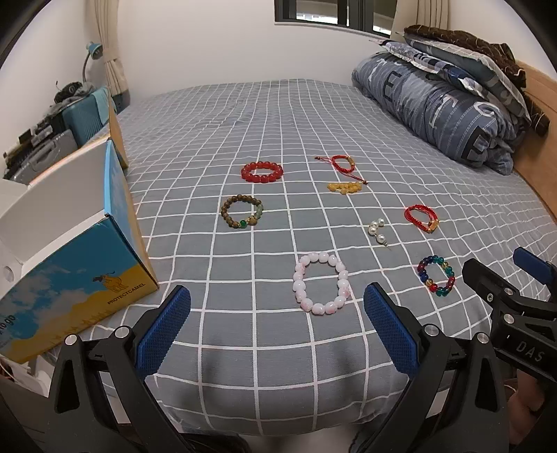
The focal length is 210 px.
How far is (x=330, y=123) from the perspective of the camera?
25.26 inches

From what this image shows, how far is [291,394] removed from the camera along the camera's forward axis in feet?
0.45

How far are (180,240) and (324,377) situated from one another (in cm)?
23.1

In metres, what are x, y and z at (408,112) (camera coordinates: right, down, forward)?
(0.510, -0.451, 0.621)

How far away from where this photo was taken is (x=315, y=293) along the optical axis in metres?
0.21

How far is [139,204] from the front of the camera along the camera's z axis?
0.31 m

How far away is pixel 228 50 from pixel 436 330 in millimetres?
1353

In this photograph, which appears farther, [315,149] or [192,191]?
[315,149]

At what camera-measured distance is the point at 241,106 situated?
0.80 m

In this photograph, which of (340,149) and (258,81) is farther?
(258,81)

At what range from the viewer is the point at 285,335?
17.2cm

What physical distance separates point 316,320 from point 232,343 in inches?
3.12

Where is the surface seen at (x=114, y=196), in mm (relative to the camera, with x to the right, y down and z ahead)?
(-163, -32, 168)

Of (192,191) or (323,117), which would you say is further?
(323,117)

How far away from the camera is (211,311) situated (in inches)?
7.45

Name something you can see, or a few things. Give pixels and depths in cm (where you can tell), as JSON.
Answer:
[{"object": "red bead bracelet", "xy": [261, 171]}, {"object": "brown wooden bead bracelet", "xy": [241, 210]}, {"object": "grey checked bed", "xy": [243, 115], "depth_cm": 69.0}, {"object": "pink bead bracelet", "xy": [300, 274]}, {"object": "red cord bracelet", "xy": [343, 163]}, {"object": "desk lamp", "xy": [92, 52]}]

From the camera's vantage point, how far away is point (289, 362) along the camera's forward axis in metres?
0.15

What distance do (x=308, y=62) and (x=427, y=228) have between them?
45.44 inches
